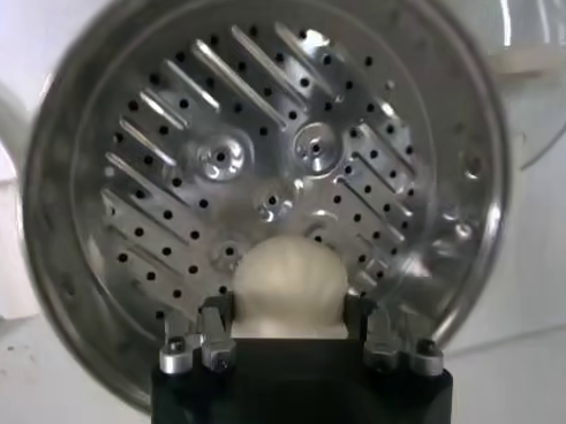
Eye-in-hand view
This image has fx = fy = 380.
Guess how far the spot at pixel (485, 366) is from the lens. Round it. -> The camera sees the spot at pixel (485, 366) at a depth of 54 cm.
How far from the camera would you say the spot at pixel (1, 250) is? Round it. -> The distance from the camera to the spot at pixel (1, 250) is 22 cm.
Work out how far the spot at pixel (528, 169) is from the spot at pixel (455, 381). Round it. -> The real-world distance between the spot at pixel (528, 169) and the spot at pixel (455, 381) is approximately 30 cm.
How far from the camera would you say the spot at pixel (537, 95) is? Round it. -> The estimated depth of the spot at pixel (537, 95) from the camera is 49 cm.
